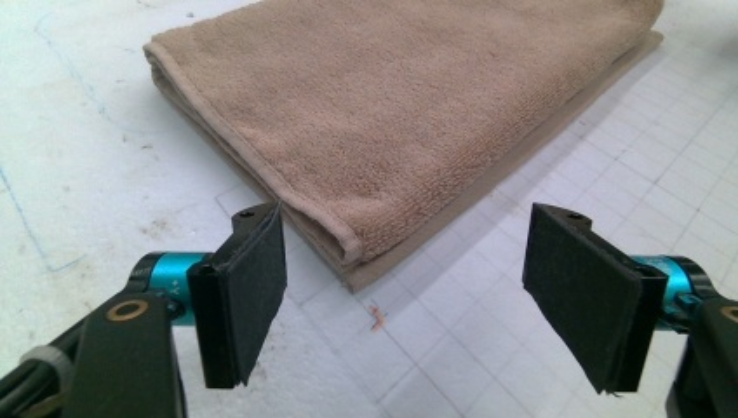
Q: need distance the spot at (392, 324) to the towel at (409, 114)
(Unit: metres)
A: 0.11 metres
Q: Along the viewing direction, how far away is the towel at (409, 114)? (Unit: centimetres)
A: 20 centimetres
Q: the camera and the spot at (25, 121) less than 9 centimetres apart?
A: No
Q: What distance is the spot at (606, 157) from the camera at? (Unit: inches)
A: 9 inches
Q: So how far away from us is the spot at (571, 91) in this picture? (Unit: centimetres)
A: 24 centimetres
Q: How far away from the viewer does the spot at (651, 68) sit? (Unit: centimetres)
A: 29 centimetres
